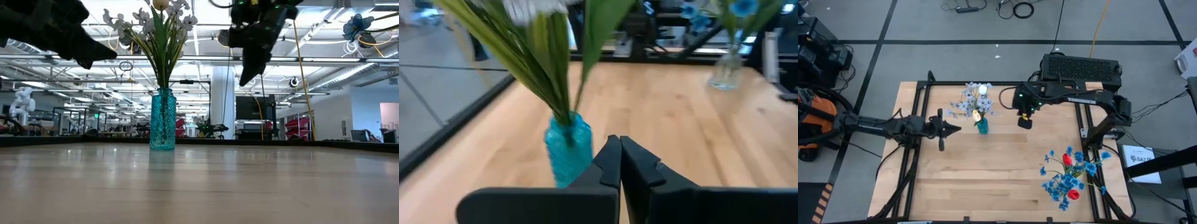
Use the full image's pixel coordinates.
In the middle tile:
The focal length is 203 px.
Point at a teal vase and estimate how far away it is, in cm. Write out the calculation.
Position in the image: (566, 149)
Endpoints: (548, 154), (592, 144)
Apparent span = sqrt((592 - 548)^2 + (154 - 144)^2) = 45 px
Physical span: about 5.1 cm
Depth = focal length * physical span / apparent span = 203 * 5.1 / 45 = 23.0 cm
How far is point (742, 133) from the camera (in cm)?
39.0
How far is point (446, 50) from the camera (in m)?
3.033
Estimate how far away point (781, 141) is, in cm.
36.9
